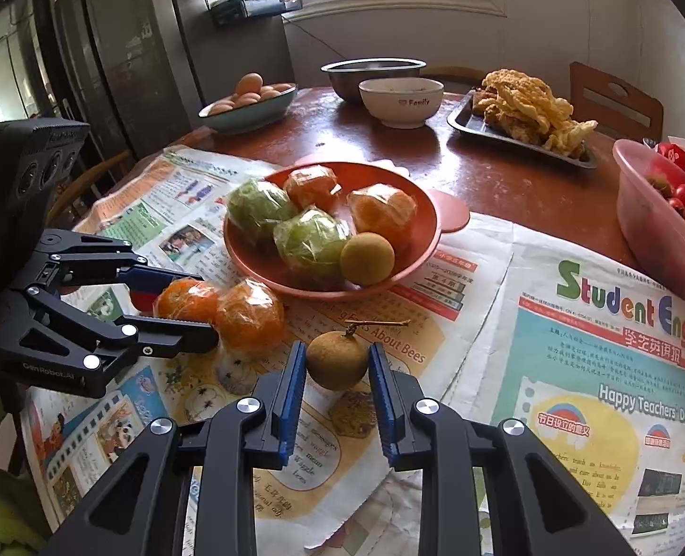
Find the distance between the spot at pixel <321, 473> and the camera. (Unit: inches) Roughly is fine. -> approx. 4 in
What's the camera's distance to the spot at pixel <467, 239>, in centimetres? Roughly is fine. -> approx. 19 cm
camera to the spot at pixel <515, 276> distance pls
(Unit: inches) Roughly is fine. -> approx. 6 in
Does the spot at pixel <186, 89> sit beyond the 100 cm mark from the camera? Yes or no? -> no
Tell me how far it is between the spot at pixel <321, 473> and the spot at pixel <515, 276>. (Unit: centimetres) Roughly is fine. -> approx. 16 cm
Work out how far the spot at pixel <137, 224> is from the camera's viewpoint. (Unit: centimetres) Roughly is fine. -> approx. 28 cm
